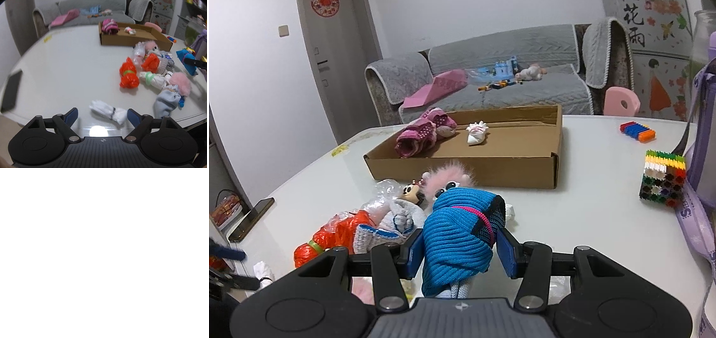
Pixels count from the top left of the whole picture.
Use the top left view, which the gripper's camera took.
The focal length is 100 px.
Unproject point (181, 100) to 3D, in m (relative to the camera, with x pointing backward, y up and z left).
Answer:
(-0.182, -0.029, -0.193)

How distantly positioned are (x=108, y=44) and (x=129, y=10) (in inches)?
53.55

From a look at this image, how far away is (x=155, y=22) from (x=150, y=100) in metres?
1.57

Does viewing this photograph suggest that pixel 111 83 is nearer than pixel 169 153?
No

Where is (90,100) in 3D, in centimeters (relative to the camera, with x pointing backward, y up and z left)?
(-20.4, -2.6, 2.7)

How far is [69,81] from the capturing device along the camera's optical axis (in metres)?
0.24

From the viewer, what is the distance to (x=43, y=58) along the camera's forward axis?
31.2 cm

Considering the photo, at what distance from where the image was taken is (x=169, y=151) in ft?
0.13

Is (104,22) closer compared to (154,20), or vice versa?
(104,22)

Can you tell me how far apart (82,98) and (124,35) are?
0.28 metres

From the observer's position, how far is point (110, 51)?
323mm

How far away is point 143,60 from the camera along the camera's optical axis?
25.0cm

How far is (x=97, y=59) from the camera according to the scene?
0.967ft

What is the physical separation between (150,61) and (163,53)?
11.2cm

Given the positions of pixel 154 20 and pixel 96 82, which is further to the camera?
pixel 154 20

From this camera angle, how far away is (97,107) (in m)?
0.17

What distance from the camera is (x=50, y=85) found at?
23.0 cm
